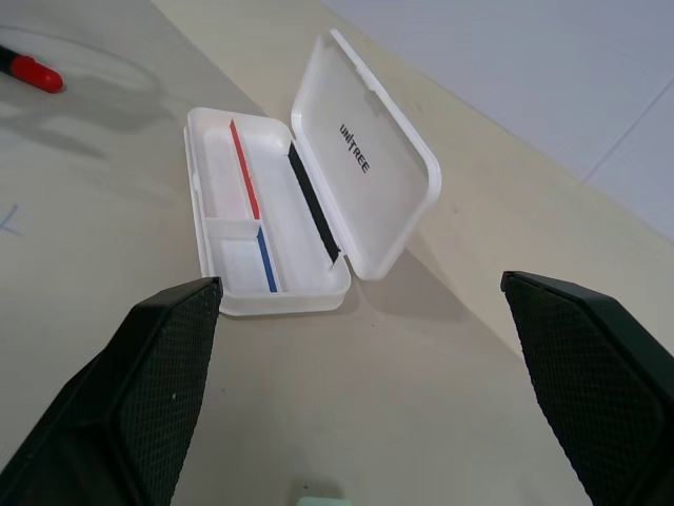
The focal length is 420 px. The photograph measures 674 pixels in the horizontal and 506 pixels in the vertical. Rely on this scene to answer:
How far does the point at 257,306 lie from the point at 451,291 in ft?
0.50

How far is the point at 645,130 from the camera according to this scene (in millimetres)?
507

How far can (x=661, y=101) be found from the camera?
19.20 inches

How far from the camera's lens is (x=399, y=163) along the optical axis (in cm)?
23.0

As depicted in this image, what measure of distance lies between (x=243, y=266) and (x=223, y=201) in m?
0.06

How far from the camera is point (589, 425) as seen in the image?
6.9 centimetres

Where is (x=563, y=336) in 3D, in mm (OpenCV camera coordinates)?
(43, 16, 76)

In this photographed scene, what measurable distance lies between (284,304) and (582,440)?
0.17m

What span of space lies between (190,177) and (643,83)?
0.54m

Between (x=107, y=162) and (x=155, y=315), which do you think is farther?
(x=107, y=162)

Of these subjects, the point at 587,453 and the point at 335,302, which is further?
the point at 335,302

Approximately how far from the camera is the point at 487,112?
2.065 feet

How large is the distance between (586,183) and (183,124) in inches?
20.87

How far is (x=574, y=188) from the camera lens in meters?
0.55

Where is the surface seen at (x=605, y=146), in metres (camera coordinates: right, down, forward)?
(0.362, -0.141, 0.542)

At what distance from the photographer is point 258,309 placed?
0.23 metres

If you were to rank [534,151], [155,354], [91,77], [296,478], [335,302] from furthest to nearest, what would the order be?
1. [534,151]
2. [91,77]
3. [335,302]
4. [296,478]
5. [155,354]

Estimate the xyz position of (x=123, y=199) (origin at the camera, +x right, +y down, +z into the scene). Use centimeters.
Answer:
(-13.3, -3.4, 26.5)

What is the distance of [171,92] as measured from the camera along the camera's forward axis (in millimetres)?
367

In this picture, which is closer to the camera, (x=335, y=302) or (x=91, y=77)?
(x=335, y=302)

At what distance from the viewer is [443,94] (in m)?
0.64

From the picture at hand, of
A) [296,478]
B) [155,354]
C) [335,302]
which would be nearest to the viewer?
[155,354]

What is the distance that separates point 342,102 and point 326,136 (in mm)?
30
